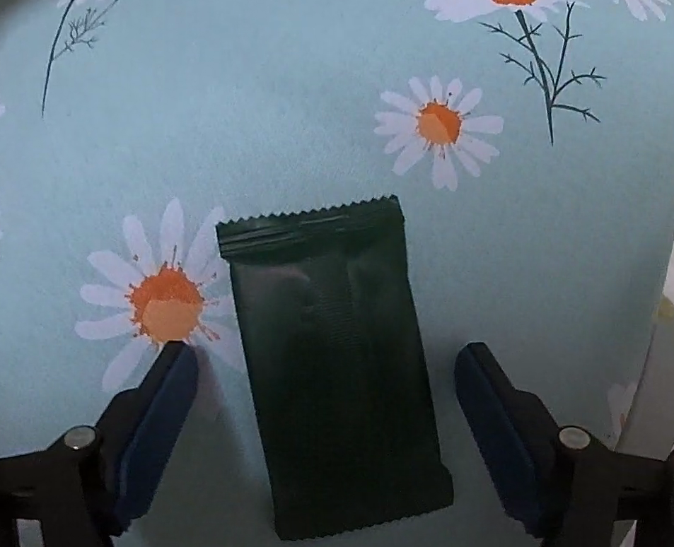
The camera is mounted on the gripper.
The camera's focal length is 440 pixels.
### I'd like the distance from the camera to the spot at (584, 359).
Around 4.5 inches

### What depth would a depth sensor at the camera report for the dark green snack packet near (337, 379)?
Around 4.4 inches

### Depth reading at the spot at (196, 16)?
Around 4.9 inches

